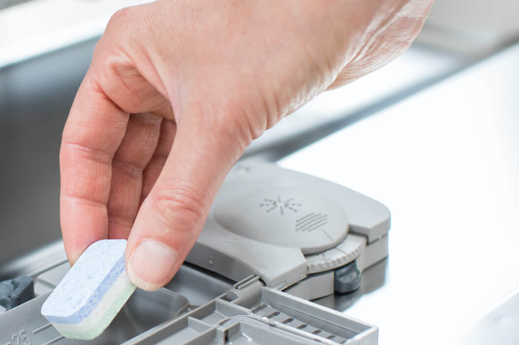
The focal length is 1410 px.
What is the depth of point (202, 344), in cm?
43.2
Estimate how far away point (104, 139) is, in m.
0.534
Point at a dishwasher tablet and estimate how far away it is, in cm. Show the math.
Location: (91, 292)
Edge pixels: (62, 334), (125, 239)
Size in pixels = √((125 − 62)² + (334 − 239)²) = 114 px
True size ≈ 3.6 cm
Depth = focal length × true size ÷ size in pixels = 1410 × 3.6 ÷ 114 = 44.5 cm
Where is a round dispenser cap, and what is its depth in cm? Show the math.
Location: (284, 218)
Edge pixels: (213, 209), (347, 226)
Size in pixels = √((347 − 213)² + (226 − 209)²) = 135 px
True size ≈ 4.9 cm
Depth = focal length × true size ÷ size in pixels = 1410 × 4.9 ÷ 135 = 51.2 cm
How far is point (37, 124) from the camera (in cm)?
67.8
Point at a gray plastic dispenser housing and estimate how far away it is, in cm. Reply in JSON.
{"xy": [196, 334], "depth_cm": 43.6}
